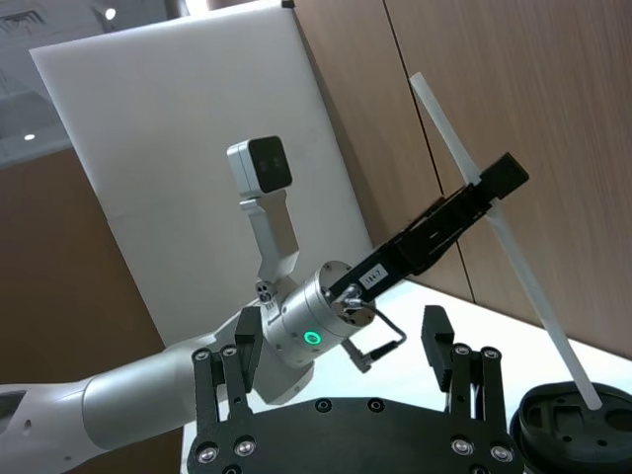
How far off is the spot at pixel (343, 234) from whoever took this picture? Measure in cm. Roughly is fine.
It's roughly 85 centimetres from the lens.
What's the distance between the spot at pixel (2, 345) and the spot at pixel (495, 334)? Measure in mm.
It's about 813 millimetres.
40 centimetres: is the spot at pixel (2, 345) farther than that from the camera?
Yes.
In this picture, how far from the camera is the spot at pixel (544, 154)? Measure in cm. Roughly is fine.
Roughly 39 centimetres.
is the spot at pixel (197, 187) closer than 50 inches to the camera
Yes.
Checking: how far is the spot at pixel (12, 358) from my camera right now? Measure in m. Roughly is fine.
Somewhere near 0.69 metres.
